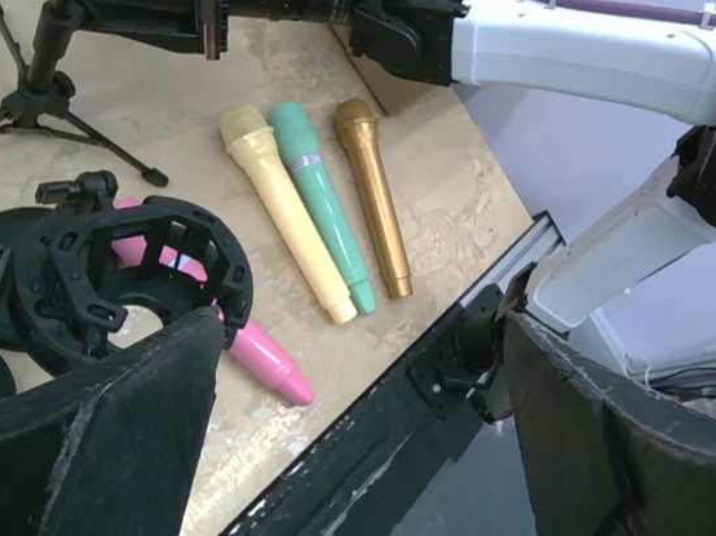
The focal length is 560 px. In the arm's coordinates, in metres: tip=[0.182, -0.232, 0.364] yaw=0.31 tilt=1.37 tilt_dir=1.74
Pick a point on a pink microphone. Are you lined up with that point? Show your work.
Pink microphone: at (270, 362)
Going straight down, the gripper lands at: (91, 446)
Gap right in the image ≈ 0.118 m
Gap up in the image ≈ 0.074 m
Image right, in the arm's axes = (cos(yaw), sin(yaw)) = (cos(0.31), sin(0.31)) = (0.952, 0.305)
Image up, in the arm's axes = (-sin(yaw), cos(yaw)) = (-0.305, 0.952)
Move = gap right * image right + gap up * image up = 0.118 * (0.952, 0.305) + 0.074 * (-0.305, 0.952) = (0.090, 0.106) m
Target = tip + move = (0.182, -0.232) + (0.090, 0.106) = (0.272, -0.126) m
Length of the move = sqrt(0.090^2 + 0.106^2) = 0.139 m
Lined up (within 0.02 m)? 0.139 >= 0.02, so no
